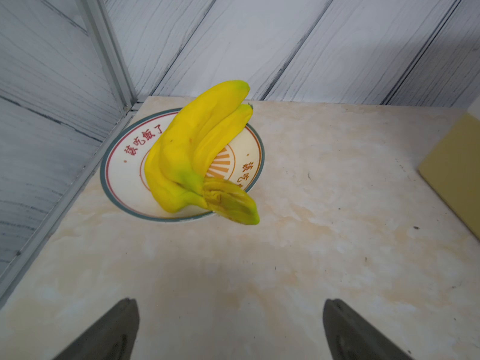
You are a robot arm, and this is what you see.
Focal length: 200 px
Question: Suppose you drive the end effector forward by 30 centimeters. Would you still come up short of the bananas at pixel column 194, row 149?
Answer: No.

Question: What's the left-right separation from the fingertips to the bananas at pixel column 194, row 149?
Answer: Maybe 31 millimeters to the left.

